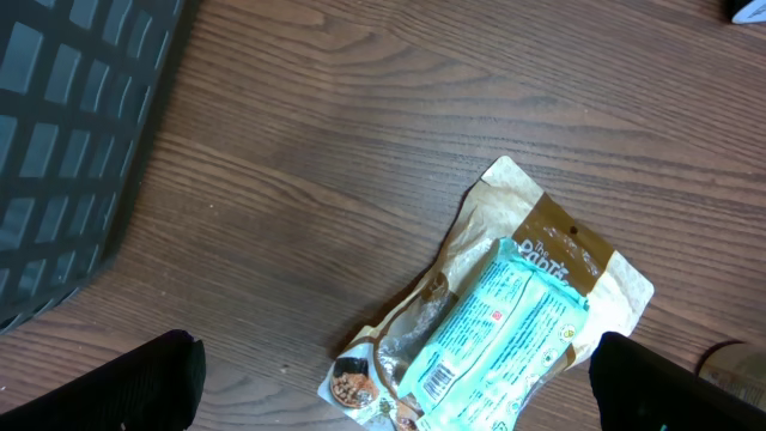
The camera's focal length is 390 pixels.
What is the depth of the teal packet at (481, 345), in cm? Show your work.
Physical span ~ 6.9 cm
Opposite edges: (444, 320), (535, 382)
Apparent span = sqrt((535 - 444)**2 + (382 - 320)**2) = 110 px
Distance = focal length * physical span / apparent span = 390 * 6.9 / 110 = 24.5 cm
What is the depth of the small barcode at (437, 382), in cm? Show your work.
Physical span ~ 2.2 cm
Opposite edges: (428, 395), (447, 369)
Apparent span = sqrt((447 - 428)**2 + (395 - 369)**2) = 32 px
Distance = focal length * physical span / apparent span = 390 * 2.2 / 32 = 26.8 cm
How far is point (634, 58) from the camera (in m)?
0.295
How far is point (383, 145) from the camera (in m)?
0.297
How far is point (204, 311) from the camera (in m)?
0.303
